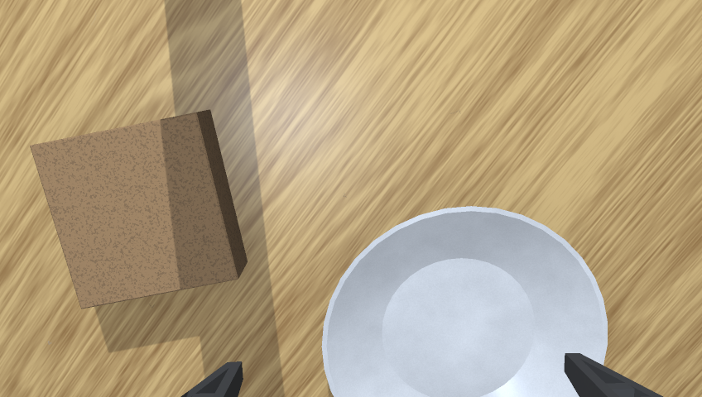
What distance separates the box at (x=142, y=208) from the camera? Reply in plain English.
Somewhere near 12.4 inches.

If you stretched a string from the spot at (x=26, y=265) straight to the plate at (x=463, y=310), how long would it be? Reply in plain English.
Straight line: 11.1 inches.

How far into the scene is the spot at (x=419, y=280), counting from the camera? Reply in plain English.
Around 14.1 inches.

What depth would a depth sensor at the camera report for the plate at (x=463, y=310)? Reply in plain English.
The camera is 14.2 inches from the plate at (x=463, y=310).

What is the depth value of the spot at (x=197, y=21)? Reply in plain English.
The depth is 12.9 inches.

